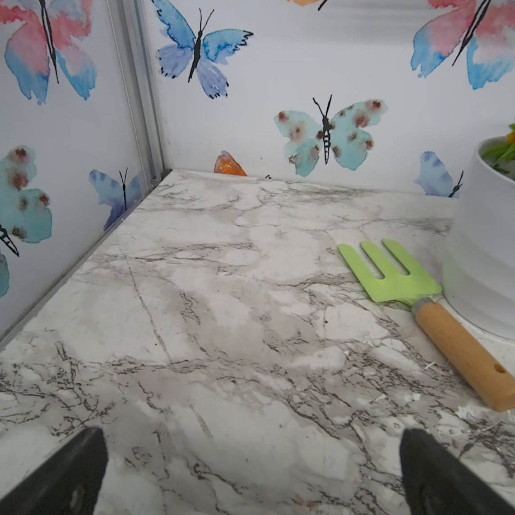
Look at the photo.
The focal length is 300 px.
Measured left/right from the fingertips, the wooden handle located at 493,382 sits 15.6cm right.
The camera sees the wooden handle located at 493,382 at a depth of 19.3cm.
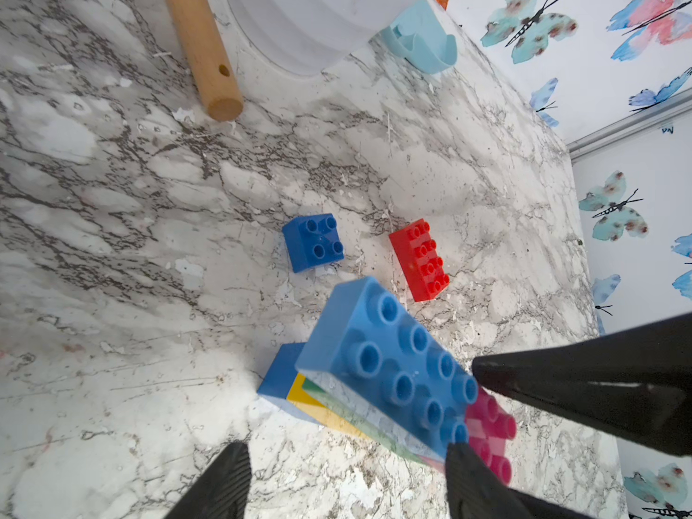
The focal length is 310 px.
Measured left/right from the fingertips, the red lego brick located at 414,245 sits 6.1cm right.
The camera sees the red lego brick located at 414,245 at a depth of 27.4cm.
